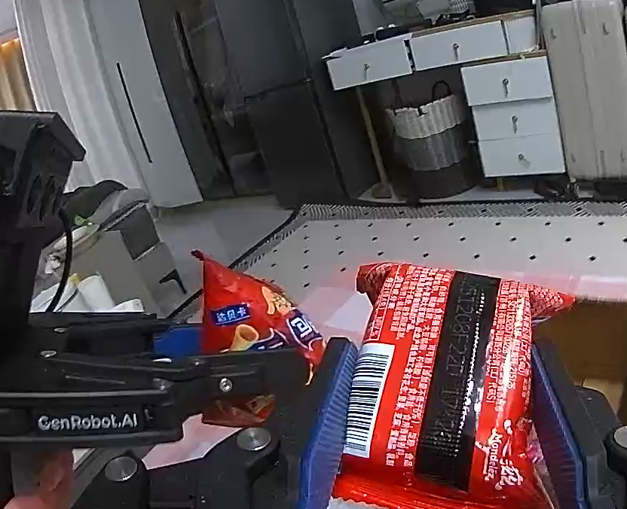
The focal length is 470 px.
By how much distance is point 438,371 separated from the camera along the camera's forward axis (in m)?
0.10

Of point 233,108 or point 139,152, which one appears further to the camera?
point 139,152

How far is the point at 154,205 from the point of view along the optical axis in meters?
3.44

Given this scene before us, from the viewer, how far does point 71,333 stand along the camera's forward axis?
13.7cm

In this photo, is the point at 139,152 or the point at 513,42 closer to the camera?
the point at 513,42

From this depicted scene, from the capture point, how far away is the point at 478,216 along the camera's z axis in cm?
168.2

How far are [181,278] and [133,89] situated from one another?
1513 millimetres

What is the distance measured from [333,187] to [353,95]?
17.86 inches

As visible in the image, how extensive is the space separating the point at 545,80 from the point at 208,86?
1848 mm

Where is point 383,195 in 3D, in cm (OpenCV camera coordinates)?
(32.7, -27.9, 217.1)

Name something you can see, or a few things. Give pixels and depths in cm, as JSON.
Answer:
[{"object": "red noodle packet", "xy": [449, 380], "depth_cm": 10.2}]

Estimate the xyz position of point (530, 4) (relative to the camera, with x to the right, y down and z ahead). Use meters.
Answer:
(0.748, -0.935, 1.398)

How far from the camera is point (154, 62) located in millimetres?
2645

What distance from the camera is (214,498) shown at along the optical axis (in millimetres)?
67

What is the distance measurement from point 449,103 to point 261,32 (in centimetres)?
96.8

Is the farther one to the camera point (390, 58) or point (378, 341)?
point (390, 58)

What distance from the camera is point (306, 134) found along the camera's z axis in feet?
7.11

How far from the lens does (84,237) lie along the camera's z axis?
1.27 m
